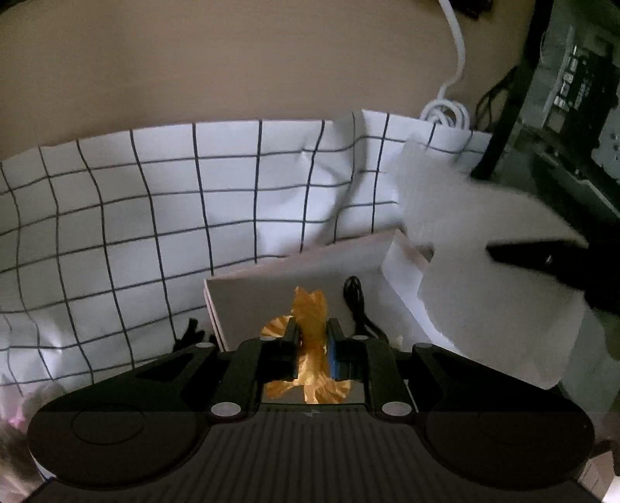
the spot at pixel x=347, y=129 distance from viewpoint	9.1 inches
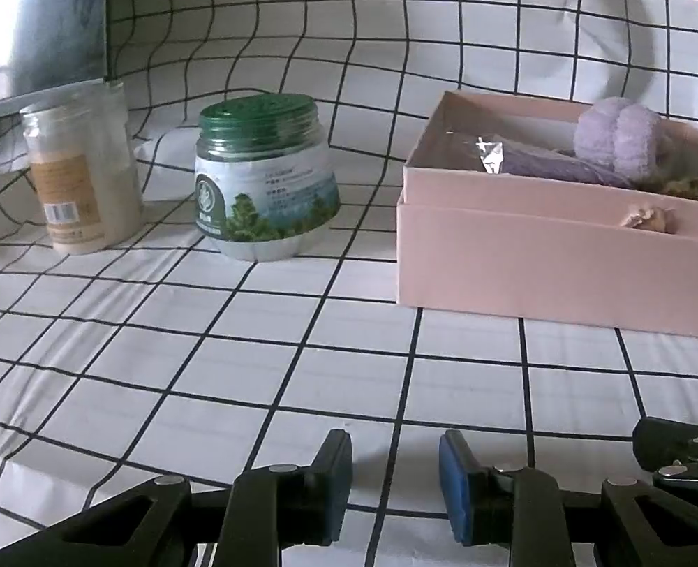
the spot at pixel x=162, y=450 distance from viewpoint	6.9 inches
